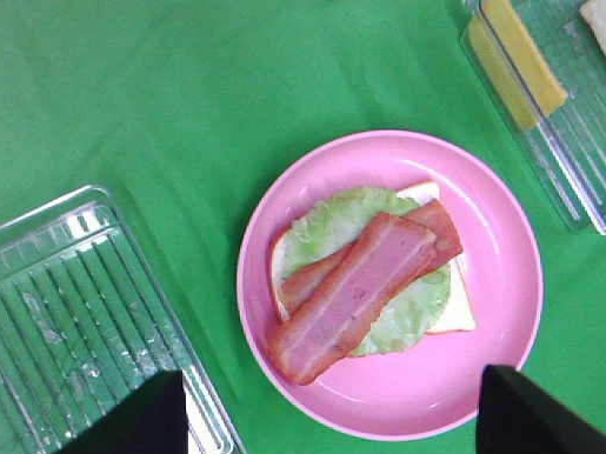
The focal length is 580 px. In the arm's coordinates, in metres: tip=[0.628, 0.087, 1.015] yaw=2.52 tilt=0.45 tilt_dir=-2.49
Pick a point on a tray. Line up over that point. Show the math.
Tray: pixel (67, 322)
Spot straight below the gripper: (264, 330)
Gap right in the image ~ -0.128 m
Gap up in the image ~ 0.003 m
Image right, in the arm's axes = (cos(yaw), sin(yaw)) = (cos(2.52), sin(2.52)) = (-0.813, 0.582)
Image up, in the arm's axes = (-sin(yaw), cos(yaw)) = (-0.582, -0.813)
Move = gap right * image right + gap up * image up = -0.128 * (-0.813, 0.582) + 0.003 * (-0.582, -0.813) = (0.102, -0.077) m
New position = tip + move = (0.628, 0.087) + (0.102, -0.077) = (0.730, 0.010) m
Length of the move = sqrt(0.102**2 + (-0.077)**2) = 0.128 m
Lined up already (within 0.02 m)? 0.128 >= 0.02, so no
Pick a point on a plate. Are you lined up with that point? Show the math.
Plate: pixel (418, 393)
Spot straight below the gripper: (264, 330)
Gap right in the image ~ 0.109 m
Gap up in the image ~ -0.045 m
Image right, in the arm's axes = (cos(yaw), sin(yaw)) = (cos(2.52), sin(2.52)) = (-0.813, 0.582)
Image up, in the arm's axes = (-sin(yaw), cos(yaw)) = (-0.582, -0.813)
Move = gap right * image right + gap up * image up = 0.109 * (-0.813, 0.582) + (-0.045) * (-0.582, -0.813) = (-0.062, 0.100) m
New position = tip + move = (0.628, 0.087) + (-0.062, 0.100) = (0.566, 0.187) m
Length of the move = sqrt((-0.062)**2 + 0.100**2) = 0.118 m
Lined up (within 0.02 m)? 0.118 >= 0.02, so no
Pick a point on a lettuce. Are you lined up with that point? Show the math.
Lettuce: pixel (337, 220)
Spot straight below the gripper: (264, 330)
Gap right in the image ~ 0.047 m
Gap up in the image ~ 0.074 m
Image right, in the arm's axes = (cos(yaw), sin(yaw)) = (cos(2.52), sin(2.52)) = (-0.813, 0.582)
Image up, in the arm's axes = (-sin(yaw), cos(yaw)) = (-0.582, -0.813)
Move = gap right * image right + gap up * image up = 0.047 * (-0.813, 0.582) + 0.074 * (-0.582, -0.813) = (-0.081, -0.033) m
New position = tip + move = (0.628, 0.087) + (-0.081, -0.033) = (0.547, 0.054) m
Length of the move = sqrt((-0.081)**2 + (-0.033)**2) = 0.087 m
Lined up (within 0.02 m)? 0.087 >= 0.02, so no
